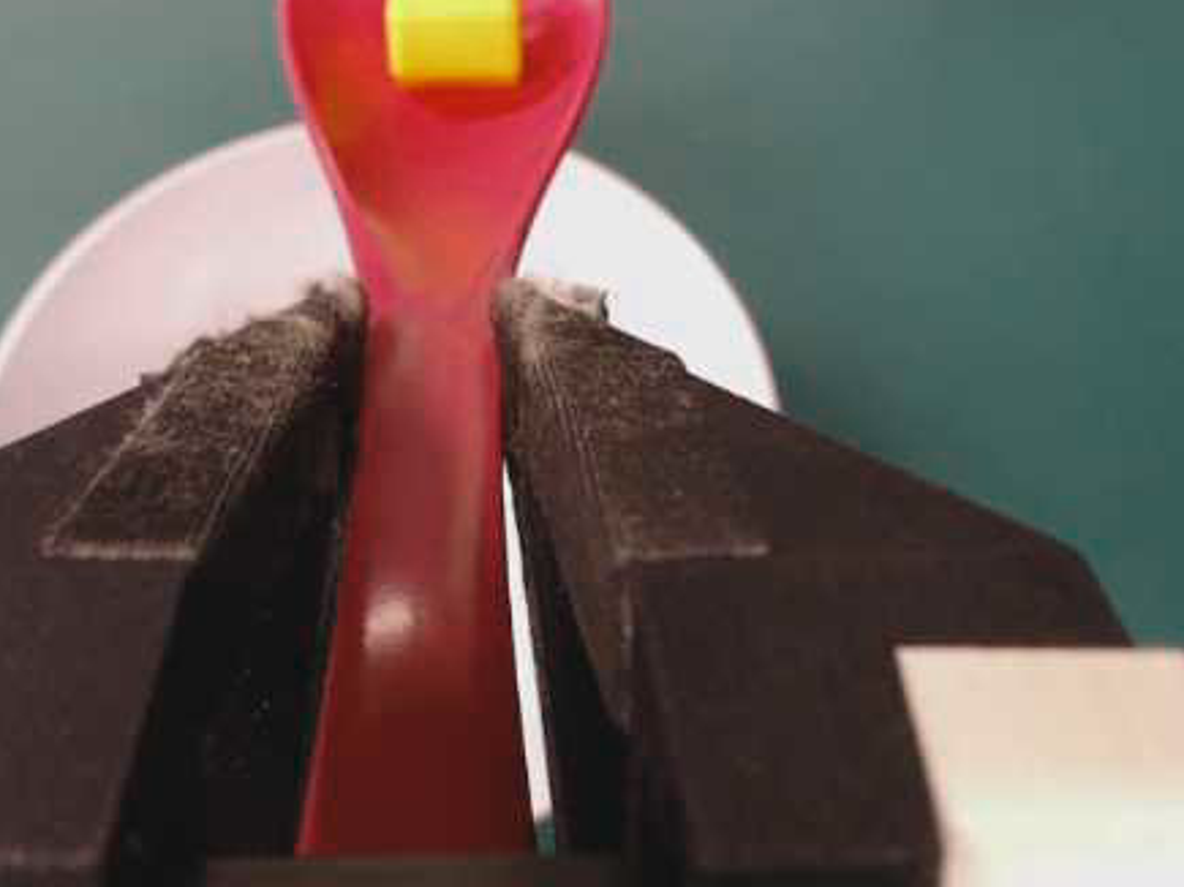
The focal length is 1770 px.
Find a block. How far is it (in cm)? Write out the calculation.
Location: (458, 23)
Endpoints: (385, 24), (521, 24)
Apparent span = 521 − 385 = 136 px
Actual span ≈ 1.4 cm
Distance from the camera = focal length × actual span / apparent span = 1770 × 1.4 / 136 = 18.2 cm
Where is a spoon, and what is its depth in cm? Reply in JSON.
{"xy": [436, 99], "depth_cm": 17.6}
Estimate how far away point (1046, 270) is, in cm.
42.4
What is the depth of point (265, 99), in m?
0.466
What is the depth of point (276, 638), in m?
0.116
